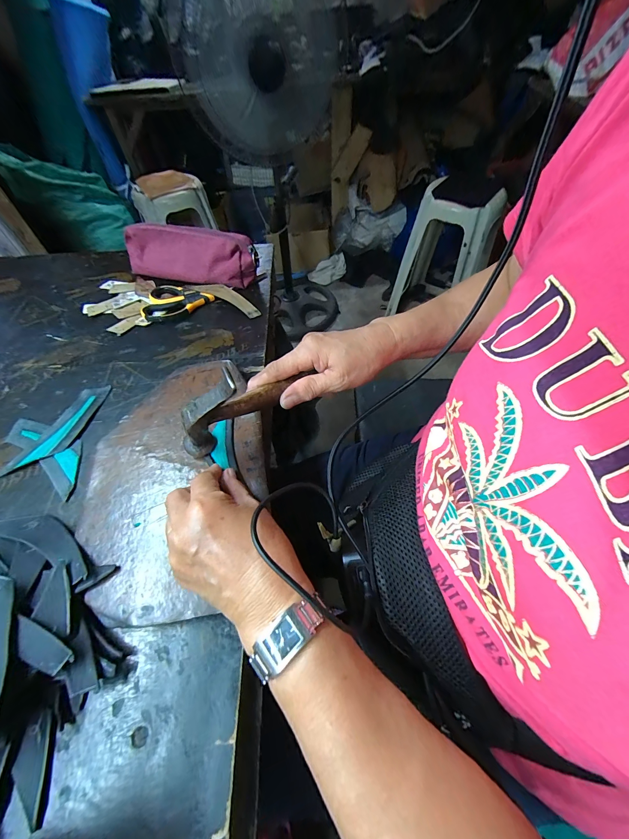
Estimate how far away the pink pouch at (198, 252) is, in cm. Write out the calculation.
Edge pixels: (126, 248), (257, 262)
Physical size ~ 21.7 cm
Size in pixels = sqrt((257 - 126)**2 + (262 - 248)**2) = 132 px
Focal length ~ 310 px
Depth = focal length * physical size / size in pixels = 310 * 21.7 / 132 = 51.0 cm
